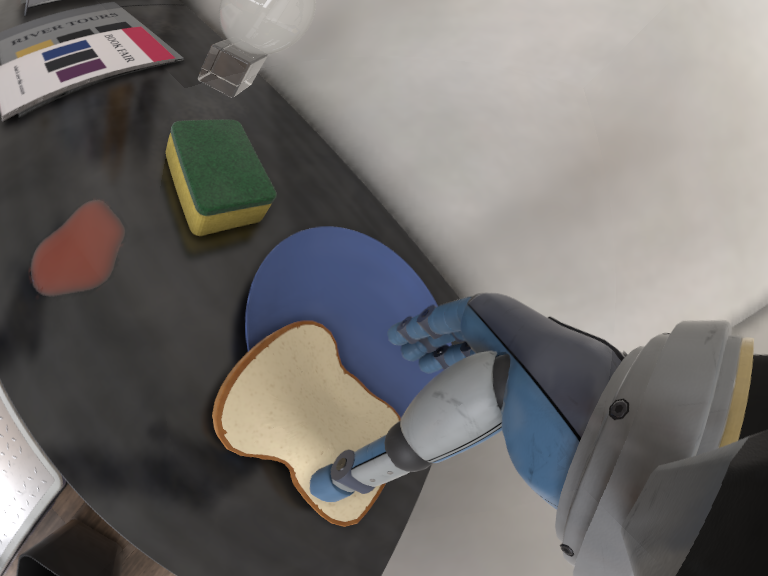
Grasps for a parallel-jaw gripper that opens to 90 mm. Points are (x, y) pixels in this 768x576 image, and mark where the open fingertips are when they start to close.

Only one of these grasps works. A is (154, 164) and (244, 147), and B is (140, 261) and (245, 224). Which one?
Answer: A

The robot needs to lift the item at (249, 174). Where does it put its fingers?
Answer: [[171, 213], [273, 204]]

